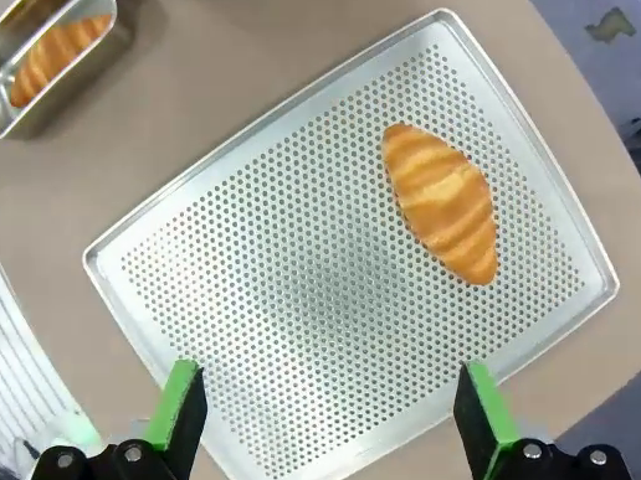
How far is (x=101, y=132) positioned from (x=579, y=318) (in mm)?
479

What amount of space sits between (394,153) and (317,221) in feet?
0.286

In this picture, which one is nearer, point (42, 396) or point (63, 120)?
point (63, 120)

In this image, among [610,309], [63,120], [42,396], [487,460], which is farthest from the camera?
[42,396]

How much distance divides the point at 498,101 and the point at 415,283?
0.176 meters

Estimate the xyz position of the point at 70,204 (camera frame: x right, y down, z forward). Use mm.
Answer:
(-246, -36, 396)

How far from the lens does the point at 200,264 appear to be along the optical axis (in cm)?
38.6

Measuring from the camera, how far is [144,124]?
0.387m

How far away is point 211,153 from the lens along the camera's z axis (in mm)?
371

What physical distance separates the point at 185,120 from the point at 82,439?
0.474 meters

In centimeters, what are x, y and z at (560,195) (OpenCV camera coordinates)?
(21.3, -4.0, 35.9)

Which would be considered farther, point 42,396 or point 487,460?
point 42,396

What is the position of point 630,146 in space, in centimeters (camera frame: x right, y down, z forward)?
(84.1, -25.6, 100.4)

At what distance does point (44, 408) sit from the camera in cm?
56.1

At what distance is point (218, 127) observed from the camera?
38.2 centimetres

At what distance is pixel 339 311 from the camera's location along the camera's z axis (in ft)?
1.250

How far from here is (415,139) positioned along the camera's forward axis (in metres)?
0.335

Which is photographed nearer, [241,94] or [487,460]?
[487,460]

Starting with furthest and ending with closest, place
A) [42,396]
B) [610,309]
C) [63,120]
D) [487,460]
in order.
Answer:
[42,396] → [63,120] → [610,309] → [487,460]

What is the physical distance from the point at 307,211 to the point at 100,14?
11.69 inches

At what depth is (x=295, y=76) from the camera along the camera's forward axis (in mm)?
375

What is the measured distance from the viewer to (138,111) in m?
0.387

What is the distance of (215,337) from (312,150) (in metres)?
0.185
